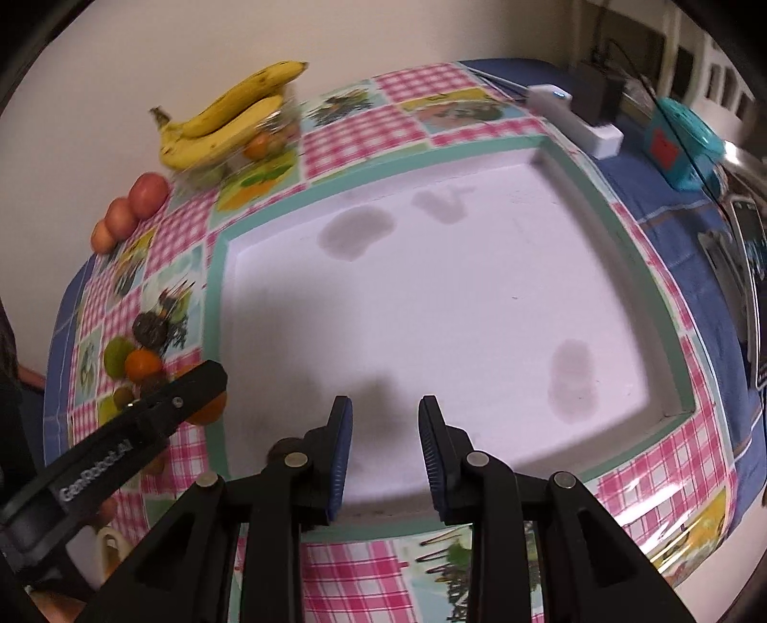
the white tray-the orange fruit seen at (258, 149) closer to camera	the white tray
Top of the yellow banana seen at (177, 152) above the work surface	91 mm
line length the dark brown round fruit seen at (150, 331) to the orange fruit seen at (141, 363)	33 mm
